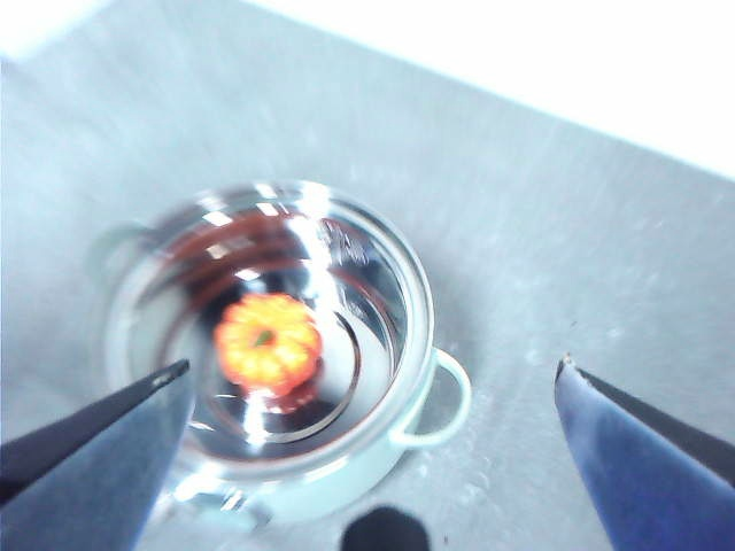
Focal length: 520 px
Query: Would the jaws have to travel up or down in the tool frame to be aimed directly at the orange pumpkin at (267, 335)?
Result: Shift down.
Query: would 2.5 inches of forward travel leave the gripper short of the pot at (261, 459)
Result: Yep.
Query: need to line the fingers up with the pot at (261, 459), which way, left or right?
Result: Left, as far as I can tell.
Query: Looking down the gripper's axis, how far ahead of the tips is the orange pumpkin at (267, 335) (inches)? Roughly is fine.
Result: 9 inches from the fingertips.
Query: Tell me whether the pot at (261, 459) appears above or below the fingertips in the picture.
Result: In the picture, the pot at (261, 459) is below the fingertips.
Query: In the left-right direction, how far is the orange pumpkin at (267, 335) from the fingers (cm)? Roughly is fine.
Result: 8 centimetres to the left or so.
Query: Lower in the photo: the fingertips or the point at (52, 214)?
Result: The fingertips are lower in the photo.
